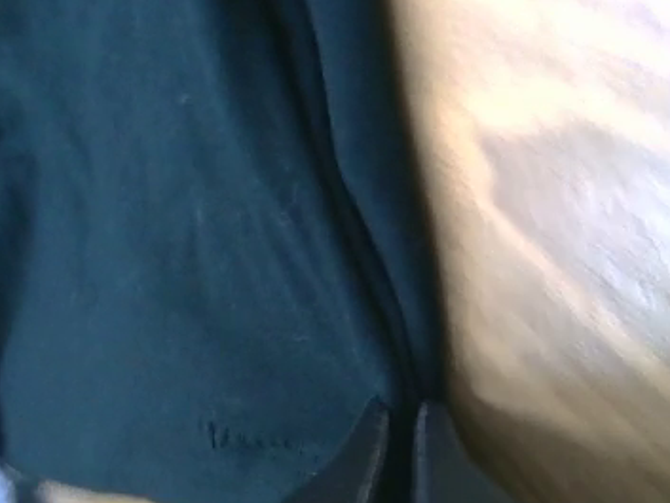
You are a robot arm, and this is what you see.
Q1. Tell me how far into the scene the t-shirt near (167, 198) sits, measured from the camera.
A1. 21.1 centimeters.

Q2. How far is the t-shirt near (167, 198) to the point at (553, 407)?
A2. 12.8 centimeters.

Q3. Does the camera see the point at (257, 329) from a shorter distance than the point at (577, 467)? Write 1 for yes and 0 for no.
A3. 0

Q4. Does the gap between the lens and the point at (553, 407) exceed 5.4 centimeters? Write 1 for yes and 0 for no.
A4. 1

